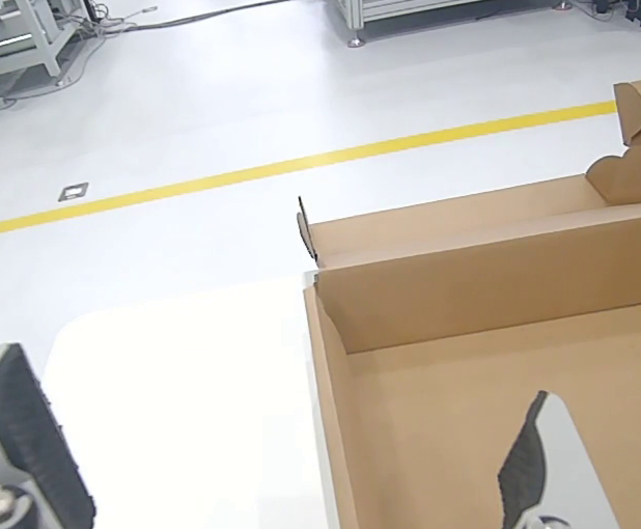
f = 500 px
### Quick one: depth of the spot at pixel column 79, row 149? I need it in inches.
100.0

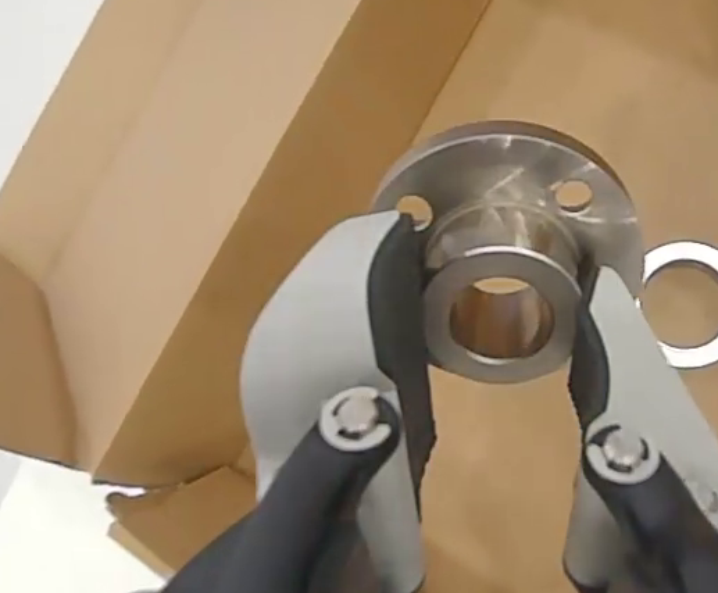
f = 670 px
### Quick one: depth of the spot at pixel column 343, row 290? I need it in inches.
3.8

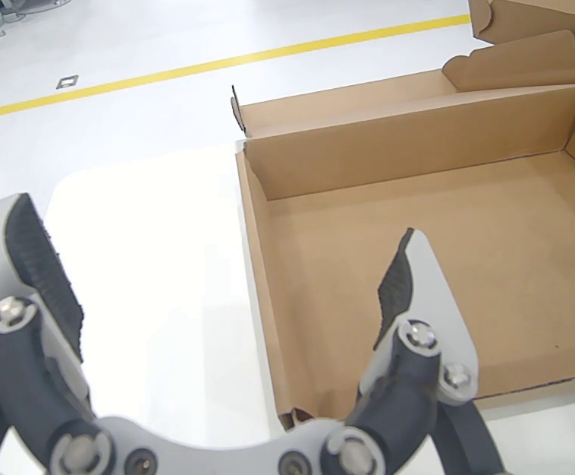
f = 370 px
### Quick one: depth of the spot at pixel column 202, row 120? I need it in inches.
63.3

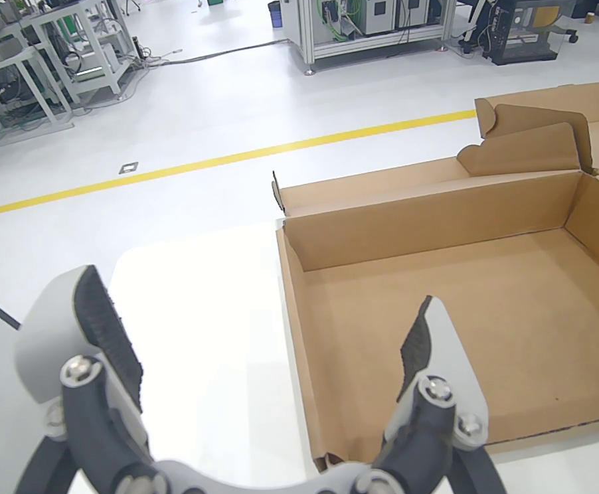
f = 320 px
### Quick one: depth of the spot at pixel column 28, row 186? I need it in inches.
84.4

